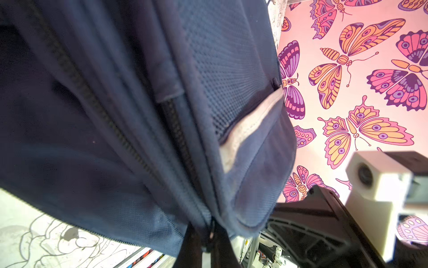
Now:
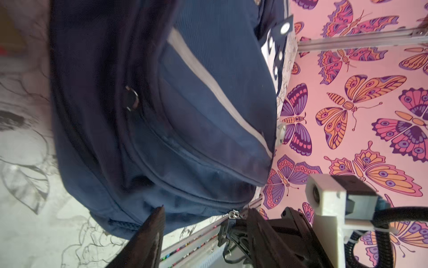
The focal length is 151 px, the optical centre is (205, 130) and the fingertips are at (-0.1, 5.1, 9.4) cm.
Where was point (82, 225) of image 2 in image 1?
[21, 236]
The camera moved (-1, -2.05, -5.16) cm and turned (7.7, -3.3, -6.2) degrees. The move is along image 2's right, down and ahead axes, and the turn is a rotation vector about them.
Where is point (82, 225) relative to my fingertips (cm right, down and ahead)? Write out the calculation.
Same point in image 1: (21, 236)
Lens distortion: small
Without the rotation = (21, 236) rotated by (-7.7, 3.3, 6.2) degrees = (14, 239)
Disparity in x = 14 − 82 = -68 px
Pixels from centre = 14 − 205 = -191 px
Depth = (focal length × move right − pixels from centre × move ahead) / disparity = (151 × (-1) − (-191) × (-5.16)) / (-68) = (-151 − 985.56) / (-68) = -1136.56 / (-68) = 16.7 cm
Right of the camera ≈ -13.7 cm
Down from the camera ≈ 9.8 cm
From the fingertips = (right, down, depth) − fingertips = (-13.7, 9.8, 16.7) − (-0.1, 5.1, 9.4) = (-13.6, 4.7, 7.3) cm
Between the fingers? no
